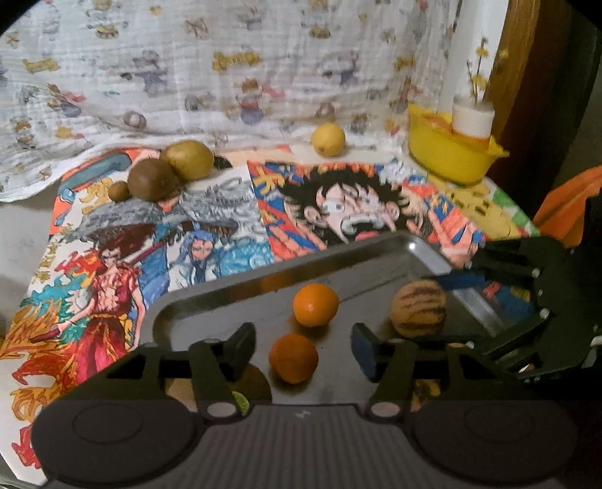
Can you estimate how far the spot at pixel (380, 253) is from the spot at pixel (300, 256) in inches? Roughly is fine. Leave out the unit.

4

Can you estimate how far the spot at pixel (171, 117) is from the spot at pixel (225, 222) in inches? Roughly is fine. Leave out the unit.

8

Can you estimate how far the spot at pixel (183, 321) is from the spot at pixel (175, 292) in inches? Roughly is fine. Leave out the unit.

1

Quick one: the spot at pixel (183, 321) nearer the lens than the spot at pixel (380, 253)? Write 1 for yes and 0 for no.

1

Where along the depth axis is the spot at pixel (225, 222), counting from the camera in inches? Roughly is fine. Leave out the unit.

12

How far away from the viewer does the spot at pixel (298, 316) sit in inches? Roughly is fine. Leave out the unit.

8

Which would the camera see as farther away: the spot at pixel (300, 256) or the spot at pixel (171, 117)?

spot at pixel (171, 117)

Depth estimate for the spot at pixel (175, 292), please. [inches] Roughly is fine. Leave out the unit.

8

